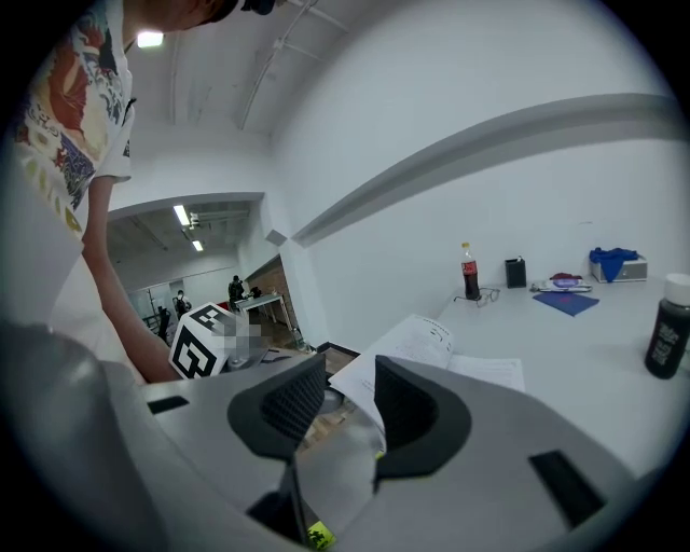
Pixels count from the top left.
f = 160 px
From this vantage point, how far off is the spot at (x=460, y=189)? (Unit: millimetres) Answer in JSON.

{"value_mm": 690}

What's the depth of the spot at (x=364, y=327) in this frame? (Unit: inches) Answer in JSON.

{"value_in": 58.8}

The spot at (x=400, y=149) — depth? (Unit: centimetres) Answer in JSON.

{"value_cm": 72.5}

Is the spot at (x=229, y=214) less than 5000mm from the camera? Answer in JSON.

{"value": true}

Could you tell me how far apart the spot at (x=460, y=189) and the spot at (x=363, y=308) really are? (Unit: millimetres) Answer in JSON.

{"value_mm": 1153}

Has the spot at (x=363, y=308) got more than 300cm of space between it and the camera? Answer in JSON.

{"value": false}

